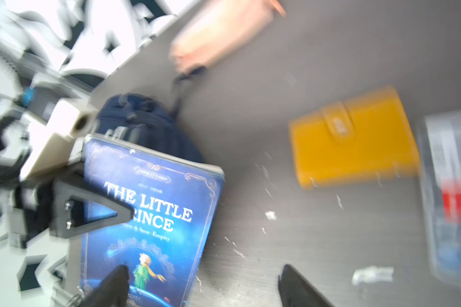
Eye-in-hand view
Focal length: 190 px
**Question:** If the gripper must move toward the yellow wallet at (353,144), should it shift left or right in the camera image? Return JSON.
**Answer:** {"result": "right"}

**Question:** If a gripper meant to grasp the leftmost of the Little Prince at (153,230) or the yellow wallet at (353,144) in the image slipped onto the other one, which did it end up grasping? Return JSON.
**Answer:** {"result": "the yellow wallet"}

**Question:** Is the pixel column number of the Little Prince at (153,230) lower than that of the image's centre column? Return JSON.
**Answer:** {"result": "yes"}

